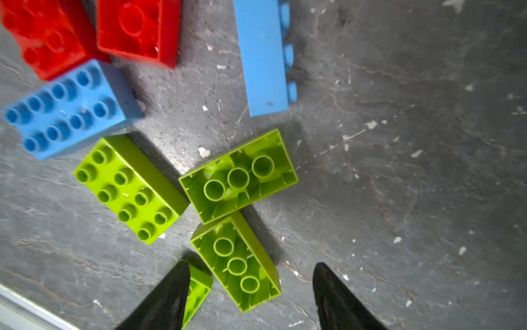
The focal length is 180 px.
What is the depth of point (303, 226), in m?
0.139
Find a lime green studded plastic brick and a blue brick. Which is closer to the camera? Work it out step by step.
Lime green studded plastic brick: at (116, 171), depth ≈ 11.2 cm
Blue brick: at (262, 16), depth ≈ 8.1 cm
Comparison: 8.1 < 11.2
Answer: blue brick
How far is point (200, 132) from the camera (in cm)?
12.5
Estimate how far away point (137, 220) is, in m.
0.119
